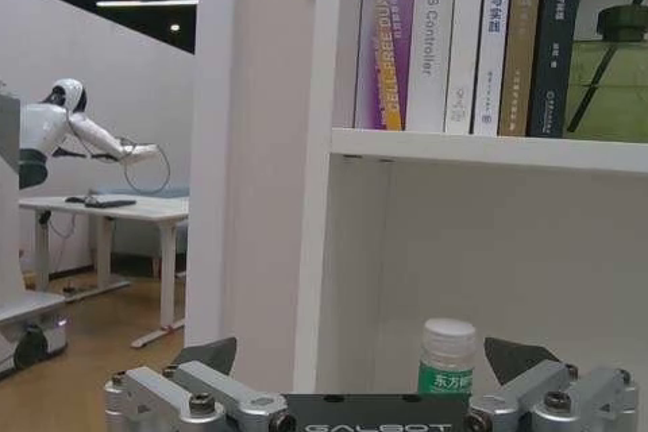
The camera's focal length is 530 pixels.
- How wide is the white cap from the gripper's point of view? A rough figure will do. Answer in a sentence.
- The real-world width of the white cap is close to 3 centimeters.
- Looking at this picture, how long is the white cap? A rough figure will do. Answer in a sentence.
- The length of the white cap is about 4 centimeters.
- Give me the depth of the white cap. A rough figure will do. Answer in a sentence.
- The camera's distance to the white cap comes out to 39 centimeters.
